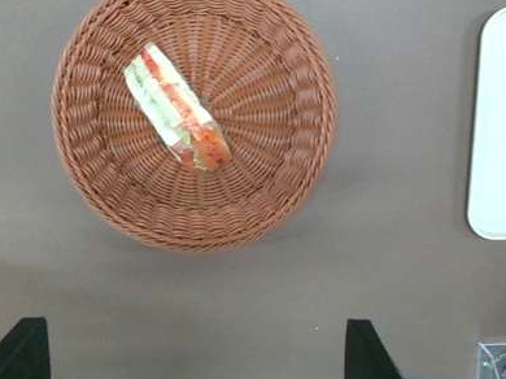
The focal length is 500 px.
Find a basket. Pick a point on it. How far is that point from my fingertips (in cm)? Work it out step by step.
Where the fingertips would meet: at (201, 326), depth ≈ 16.3 cm
Basket: at (251, 57), depth ≈ 55.1 cm
Ahead = object depth - fingertip depth = 55.1 - 16.3 = 38.8 cm
Right of the fingertips ≈ 2.6 cm
Down from the fingertips ≈ -17.0 cm
Distance = √(ahead² + right² + down²) = √(38.8² + 2.6² + (-17.0)²) = 42.4 cm
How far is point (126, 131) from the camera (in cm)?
56.6
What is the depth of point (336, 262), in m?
0.607
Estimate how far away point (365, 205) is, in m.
0.594
